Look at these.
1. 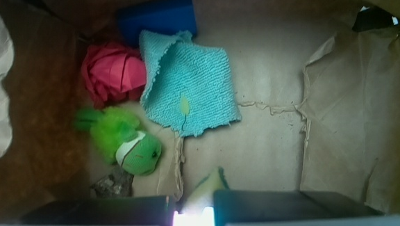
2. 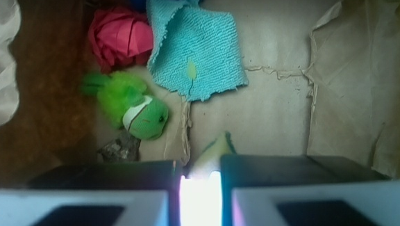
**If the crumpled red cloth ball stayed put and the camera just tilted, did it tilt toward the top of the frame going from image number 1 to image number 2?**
no

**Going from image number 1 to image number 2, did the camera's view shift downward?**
yes

